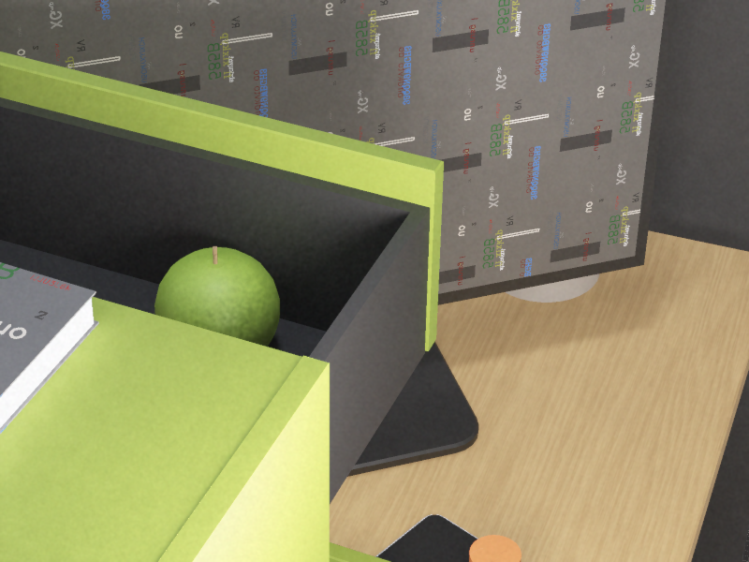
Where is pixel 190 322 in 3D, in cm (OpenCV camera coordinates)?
(-9.6, 2.2, 101.4)

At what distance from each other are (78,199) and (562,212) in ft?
1.46

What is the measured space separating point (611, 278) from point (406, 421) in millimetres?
254

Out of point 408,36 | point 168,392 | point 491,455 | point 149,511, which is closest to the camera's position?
point 149,511

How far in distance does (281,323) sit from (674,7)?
423 millimetres

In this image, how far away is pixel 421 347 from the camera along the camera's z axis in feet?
3.48

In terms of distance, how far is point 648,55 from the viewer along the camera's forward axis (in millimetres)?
1359

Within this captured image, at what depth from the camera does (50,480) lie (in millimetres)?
792

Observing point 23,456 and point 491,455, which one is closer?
point 23,456

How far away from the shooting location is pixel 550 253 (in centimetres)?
144.2

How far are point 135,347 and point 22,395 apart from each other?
0.193 ft

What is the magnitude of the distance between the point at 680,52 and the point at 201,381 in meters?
0.89

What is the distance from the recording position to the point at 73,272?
3.670ft

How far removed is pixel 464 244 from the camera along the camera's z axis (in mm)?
1410

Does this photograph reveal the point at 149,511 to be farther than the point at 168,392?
No

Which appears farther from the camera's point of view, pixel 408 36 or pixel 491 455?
pixel 491 455

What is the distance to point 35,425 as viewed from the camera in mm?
818

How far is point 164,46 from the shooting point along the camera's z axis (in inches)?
48.47

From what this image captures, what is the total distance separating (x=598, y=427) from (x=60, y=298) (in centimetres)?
67.3

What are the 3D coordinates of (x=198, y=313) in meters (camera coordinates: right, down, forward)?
(-0.092, 0.017, 1.012)

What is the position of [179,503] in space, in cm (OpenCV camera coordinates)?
(-7.9, 9.0, 78.3)

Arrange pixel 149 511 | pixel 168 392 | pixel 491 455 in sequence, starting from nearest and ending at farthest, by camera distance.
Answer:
pixel 149 511
pixel 168 392
pixel 491 455

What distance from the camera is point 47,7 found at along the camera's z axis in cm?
118.8
